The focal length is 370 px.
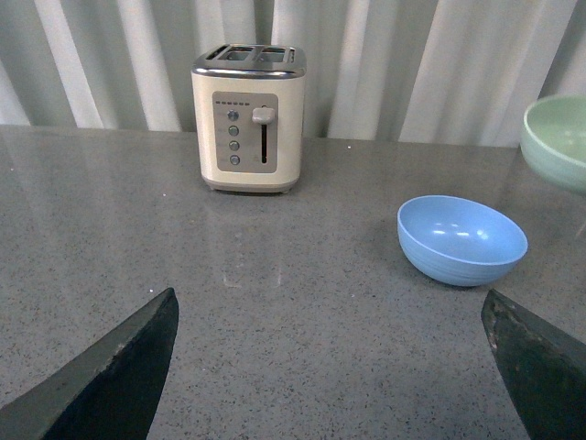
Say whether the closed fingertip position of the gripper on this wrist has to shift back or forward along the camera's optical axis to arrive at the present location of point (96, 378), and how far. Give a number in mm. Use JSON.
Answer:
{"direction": "back", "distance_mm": 36}

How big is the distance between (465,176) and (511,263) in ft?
1.131

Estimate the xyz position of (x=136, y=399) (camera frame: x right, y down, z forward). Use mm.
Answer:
(-34, 38, 79)

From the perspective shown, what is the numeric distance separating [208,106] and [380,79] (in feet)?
1.282

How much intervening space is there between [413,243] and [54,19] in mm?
738

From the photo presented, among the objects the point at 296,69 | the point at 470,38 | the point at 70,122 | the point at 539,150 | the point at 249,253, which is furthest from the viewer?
the point at 70,122

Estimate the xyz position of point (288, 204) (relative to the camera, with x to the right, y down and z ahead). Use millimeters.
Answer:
(-6, -30, 538)

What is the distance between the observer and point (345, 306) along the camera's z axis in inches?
14.31

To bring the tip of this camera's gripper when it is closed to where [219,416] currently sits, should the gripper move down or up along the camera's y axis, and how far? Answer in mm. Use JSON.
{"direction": "down", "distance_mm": 117}

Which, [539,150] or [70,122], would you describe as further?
[70,122]

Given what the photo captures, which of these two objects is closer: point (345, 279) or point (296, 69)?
point (345, 279)

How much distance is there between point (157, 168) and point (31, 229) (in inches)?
8.91

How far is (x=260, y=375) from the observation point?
294 millimetres

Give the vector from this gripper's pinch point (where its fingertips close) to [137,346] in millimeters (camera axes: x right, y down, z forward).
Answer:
(-42, 4, -24)

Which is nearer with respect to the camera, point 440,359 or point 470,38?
point 440,359

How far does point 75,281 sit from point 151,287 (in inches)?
3.22

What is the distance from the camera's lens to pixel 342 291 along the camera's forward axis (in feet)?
1.253

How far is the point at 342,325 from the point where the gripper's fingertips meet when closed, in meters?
0.253

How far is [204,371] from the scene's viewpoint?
0.966 ft

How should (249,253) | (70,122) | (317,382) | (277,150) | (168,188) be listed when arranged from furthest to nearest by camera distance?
(70,122), (168,188), (277,150), (249,253), (317,382)

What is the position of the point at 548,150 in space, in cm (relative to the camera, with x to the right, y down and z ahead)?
(23.3, -6.8, 32.9)

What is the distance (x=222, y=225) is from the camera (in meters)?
0.482

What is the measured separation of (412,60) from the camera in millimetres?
706

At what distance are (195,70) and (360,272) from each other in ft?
1.046

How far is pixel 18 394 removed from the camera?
272mm

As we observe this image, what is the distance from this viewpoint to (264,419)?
263 mm

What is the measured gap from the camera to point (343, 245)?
45.4 centimetres
